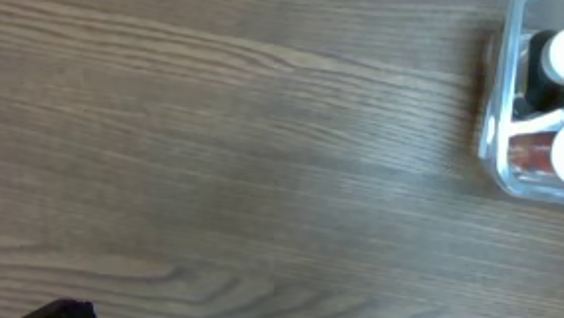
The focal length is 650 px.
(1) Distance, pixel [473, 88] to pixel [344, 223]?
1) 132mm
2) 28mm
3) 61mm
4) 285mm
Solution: 1) 132mm
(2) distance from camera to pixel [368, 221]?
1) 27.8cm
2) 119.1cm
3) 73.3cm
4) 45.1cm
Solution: 4) 45.1cm
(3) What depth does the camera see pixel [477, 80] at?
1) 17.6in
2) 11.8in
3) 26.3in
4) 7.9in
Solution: 1) 17.6in
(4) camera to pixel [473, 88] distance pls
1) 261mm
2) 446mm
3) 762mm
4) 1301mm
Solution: 2) 446mm
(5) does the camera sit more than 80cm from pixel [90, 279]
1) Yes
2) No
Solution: 2) No
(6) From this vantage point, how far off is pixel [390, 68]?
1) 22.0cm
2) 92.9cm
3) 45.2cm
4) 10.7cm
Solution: 3) 45.2cm
